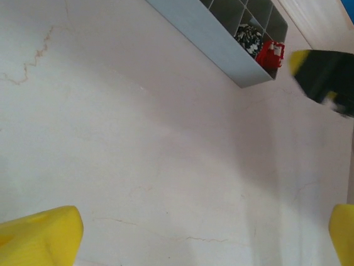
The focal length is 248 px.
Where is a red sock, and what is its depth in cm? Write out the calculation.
Pixel: (271, 54)
Opposite edges: (266, 68), (273, 41)
Size in the image = √((273 - 266)² + (68 - 41)²) = 28 px
Real size ≈ 5.2 cm
Distance = focal length · real size / size in the image = 248 · 5.2 / 28 = 46.1 cm
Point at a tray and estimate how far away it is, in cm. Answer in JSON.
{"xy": [188, 13], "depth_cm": 39.0}
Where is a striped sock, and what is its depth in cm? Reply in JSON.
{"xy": [251, 36], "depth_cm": 44.5}
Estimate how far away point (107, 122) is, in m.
0.334
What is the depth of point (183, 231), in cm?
38.9
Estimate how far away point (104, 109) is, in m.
0.333
